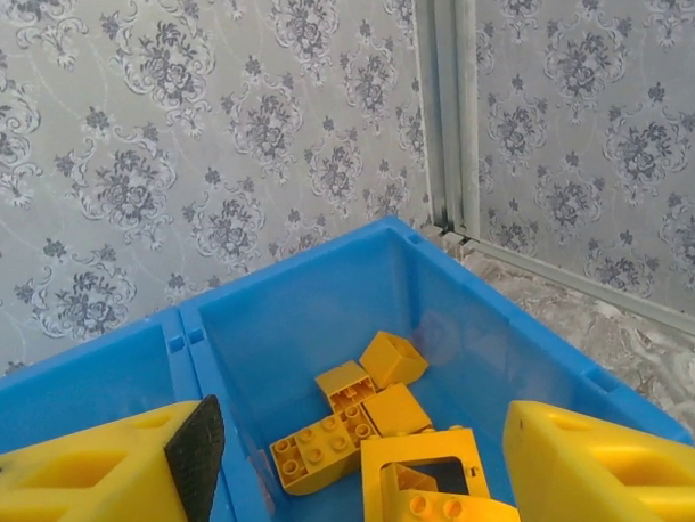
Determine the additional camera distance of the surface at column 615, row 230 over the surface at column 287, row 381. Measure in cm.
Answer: Approximately 9.1 centimeters
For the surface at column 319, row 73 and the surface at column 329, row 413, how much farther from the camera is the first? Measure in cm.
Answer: Approximately 5.6 centimeters
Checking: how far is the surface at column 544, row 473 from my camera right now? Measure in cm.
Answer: Approximately 7.3 centimeters
